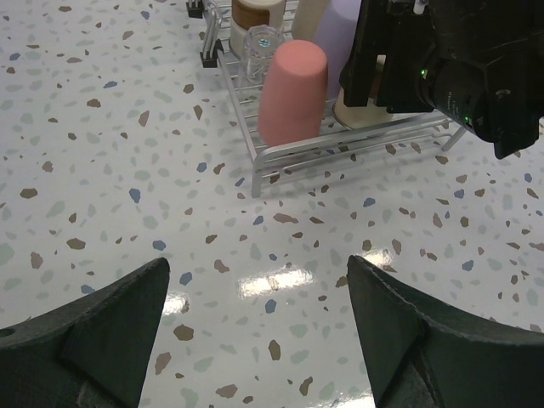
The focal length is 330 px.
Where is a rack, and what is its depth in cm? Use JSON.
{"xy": [337, 140], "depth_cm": 35.9}
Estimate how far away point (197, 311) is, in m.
0.359
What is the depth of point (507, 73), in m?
0.188
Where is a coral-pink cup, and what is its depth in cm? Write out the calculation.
Pixel: (291, 108)
Opposite edges: (263, 89), (324, 99)
Apparent size = √((324 - 263)² + (99 - 89)²) = 62 px
Real size ≈ 6.5 cm
Depth = focal length · real size / apparent size = 330 · 6.5 / 62 = 34.6 cm
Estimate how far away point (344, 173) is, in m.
0.451
